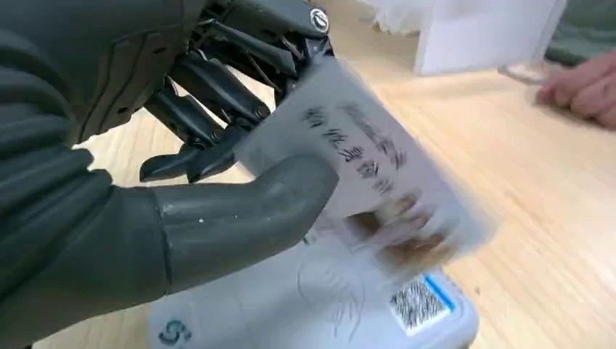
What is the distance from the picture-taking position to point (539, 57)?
42.1 centimetres

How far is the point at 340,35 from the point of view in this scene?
0.55 metres
